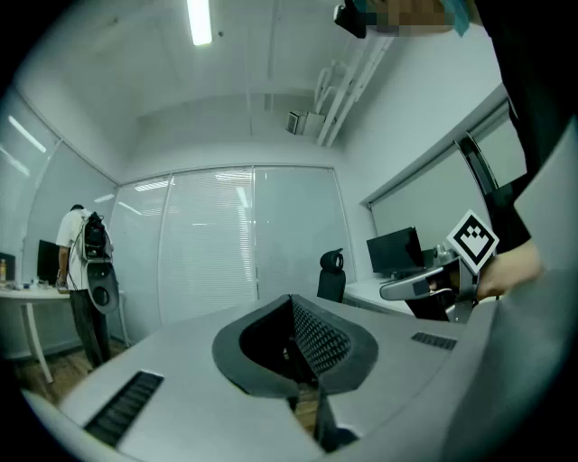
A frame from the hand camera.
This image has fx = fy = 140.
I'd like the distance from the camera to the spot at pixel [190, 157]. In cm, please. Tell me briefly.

In camera coordinates, the spot at pixel [190, 157] has a depth of 174.0 cm.

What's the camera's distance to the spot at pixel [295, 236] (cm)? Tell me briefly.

The estimated depth of the spot at pixel [295, 236] from the camera is 165.7 cm.

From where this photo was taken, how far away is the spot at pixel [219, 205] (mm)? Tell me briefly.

The z-distance from the camera to the spot at pixel [219, 205] is 1608 mm.

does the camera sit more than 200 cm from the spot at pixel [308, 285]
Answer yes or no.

No.

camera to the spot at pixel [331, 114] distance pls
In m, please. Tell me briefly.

The spot at pixel [331, 114] has a depth from the camera of 1.710 m.

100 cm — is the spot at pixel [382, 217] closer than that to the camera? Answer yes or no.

No.

